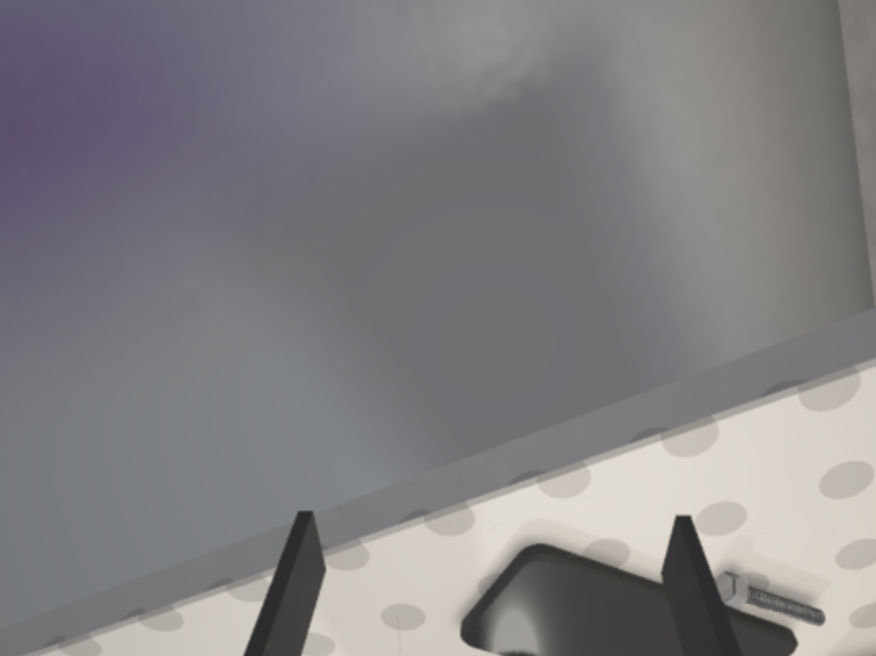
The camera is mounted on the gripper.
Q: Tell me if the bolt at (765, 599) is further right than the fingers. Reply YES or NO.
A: YES
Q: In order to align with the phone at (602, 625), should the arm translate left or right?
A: For the phone at (602, 625), it's right.
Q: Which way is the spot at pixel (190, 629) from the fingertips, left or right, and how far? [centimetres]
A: Approximately 14.7 centimetres left.
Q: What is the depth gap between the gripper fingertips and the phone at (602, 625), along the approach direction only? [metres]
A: Close to 0.078 metres.
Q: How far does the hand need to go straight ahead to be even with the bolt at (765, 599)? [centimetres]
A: About 8.0 centimetres.
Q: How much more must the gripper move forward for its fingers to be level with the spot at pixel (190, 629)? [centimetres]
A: Estimated 8.1 centimetres.
